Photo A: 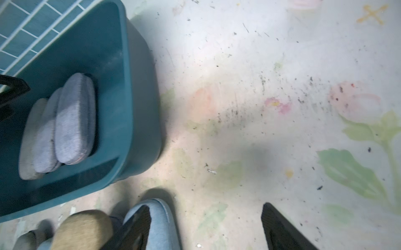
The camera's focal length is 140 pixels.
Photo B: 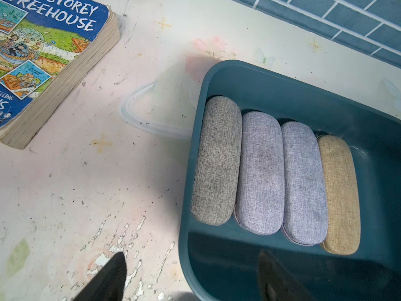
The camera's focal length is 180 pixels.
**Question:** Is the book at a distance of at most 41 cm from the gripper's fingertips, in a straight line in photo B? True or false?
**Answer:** true

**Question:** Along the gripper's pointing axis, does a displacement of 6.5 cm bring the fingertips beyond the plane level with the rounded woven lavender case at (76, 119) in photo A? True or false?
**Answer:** false

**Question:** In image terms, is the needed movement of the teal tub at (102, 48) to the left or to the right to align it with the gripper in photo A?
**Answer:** right

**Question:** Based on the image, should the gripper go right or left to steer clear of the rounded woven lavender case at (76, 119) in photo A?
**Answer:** right

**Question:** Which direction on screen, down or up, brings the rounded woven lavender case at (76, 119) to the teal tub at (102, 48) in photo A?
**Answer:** up

